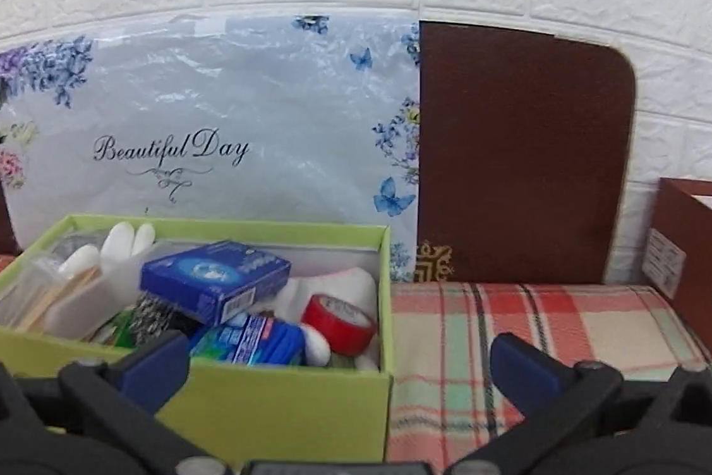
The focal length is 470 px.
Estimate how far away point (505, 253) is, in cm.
43.5
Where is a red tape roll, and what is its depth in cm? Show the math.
Position in the image: (345, 325)
Edges: (306, 309), (369, 341)
Size in the image = √((369 - 306)² + (341 - 309)²) = 71 px
Actual size ≈ 4.2 cm
Depth = focal length × actual size / size in the image = 470 × 4.2 / 71 = 27.8 cm
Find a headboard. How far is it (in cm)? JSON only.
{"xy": [527, 117], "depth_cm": 38.8}
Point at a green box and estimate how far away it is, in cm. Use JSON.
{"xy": [243, 413], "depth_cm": 22.5}
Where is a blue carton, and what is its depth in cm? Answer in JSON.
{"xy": [211, 283], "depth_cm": 25.5}
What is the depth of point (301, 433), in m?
0.228
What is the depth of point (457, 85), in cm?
38.6
